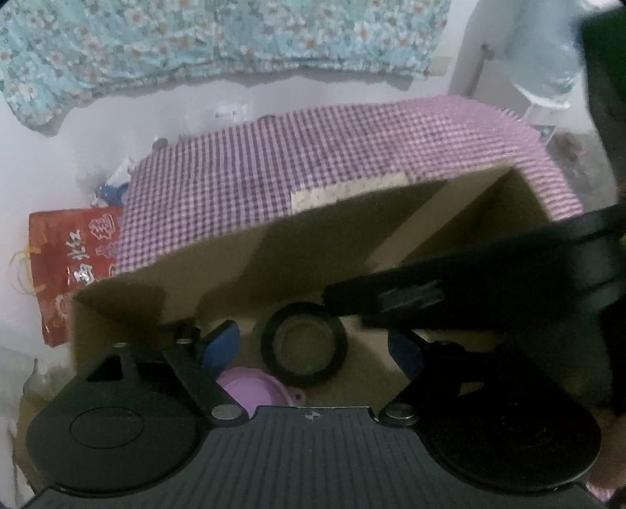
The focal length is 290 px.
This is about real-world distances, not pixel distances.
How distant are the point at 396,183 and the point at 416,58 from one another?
2.184 feet

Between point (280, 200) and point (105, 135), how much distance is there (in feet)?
2.58

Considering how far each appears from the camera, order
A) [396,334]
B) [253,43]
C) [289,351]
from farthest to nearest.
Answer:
[253,43] > [289,351] > [396,334]

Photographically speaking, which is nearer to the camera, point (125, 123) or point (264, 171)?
point (264, 171)

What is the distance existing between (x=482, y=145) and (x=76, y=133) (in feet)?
3.33

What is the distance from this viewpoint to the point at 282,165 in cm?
30.2

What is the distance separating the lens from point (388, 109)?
330 millimetres

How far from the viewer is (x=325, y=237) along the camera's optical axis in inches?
6.71

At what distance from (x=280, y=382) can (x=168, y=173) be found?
266 millimetres

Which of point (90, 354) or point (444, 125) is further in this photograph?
point (444, 125)

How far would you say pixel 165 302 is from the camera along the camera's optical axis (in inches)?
7.01

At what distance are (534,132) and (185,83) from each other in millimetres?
798

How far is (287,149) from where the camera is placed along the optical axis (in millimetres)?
311

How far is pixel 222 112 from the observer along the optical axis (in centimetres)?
75.0

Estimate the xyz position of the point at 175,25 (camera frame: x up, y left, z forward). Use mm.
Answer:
(536, 319, 456)

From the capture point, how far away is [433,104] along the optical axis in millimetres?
335

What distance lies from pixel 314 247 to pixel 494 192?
13.7 cm

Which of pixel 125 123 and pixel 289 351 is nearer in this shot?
pixel 289 351

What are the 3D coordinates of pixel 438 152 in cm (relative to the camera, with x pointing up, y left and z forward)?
(12.4, -14.7, 30.5)

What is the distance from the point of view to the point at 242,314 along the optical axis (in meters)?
0.23

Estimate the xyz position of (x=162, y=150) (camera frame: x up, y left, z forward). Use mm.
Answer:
(140, 197, 325)

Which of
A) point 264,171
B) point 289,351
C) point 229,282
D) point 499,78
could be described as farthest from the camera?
point 499,78

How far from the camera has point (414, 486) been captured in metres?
0.04
